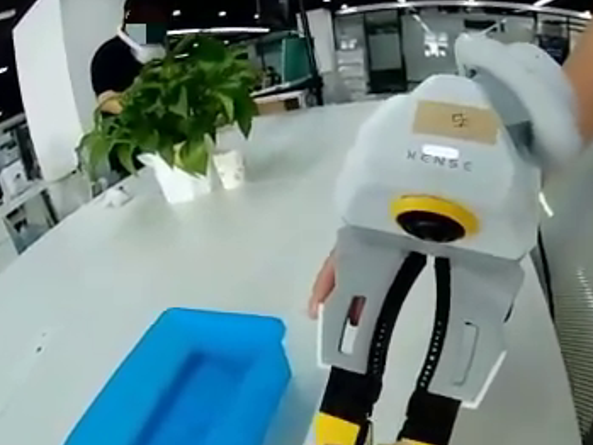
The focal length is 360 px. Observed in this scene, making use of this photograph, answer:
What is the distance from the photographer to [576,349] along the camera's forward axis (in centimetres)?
21.5

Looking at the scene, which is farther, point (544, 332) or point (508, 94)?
point (544, 332)

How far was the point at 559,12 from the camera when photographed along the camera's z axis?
12.936 ft

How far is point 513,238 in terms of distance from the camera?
4.03 inches

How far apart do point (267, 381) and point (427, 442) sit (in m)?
0.134

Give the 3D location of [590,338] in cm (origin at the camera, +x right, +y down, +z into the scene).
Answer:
(23.9, 8.7, 21.0)

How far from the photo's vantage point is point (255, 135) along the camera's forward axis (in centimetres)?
132.0

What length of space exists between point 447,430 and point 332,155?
29.88 inches

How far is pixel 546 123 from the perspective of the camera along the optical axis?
0.296 ft

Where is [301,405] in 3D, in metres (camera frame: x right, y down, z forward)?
(0.000, 0.132, 0.239)

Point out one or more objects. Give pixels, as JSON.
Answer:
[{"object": "plant", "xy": [179, 114]}]

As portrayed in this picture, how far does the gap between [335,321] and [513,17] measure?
646.5 cm

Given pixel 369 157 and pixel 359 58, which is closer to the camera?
pixel 369 157

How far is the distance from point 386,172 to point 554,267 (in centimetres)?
31.7

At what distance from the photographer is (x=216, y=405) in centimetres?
25.0

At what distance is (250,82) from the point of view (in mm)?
674

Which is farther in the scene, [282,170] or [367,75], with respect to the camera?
[367,75]

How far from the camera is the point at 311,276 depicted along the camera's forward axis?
0.392m
